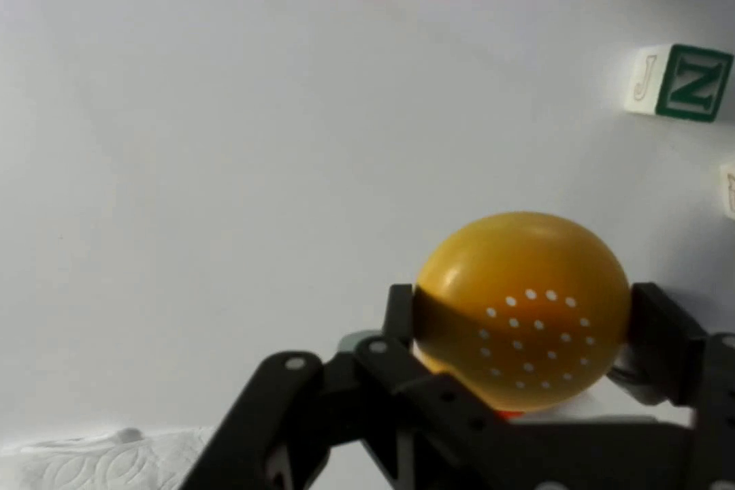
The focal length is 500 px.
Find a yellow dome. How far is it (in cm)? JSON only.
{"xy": [523, 298], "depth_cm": 15.0}
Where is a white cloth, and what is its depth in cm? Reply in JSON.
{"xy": [124, 460], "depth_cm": 28.3}
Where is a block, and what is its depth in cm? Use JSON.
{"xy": [680, 75], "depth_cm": 21.2}
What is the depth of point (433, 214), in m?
0.254
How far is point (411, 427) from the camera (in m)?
0.095
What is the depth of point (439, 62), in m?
0.232
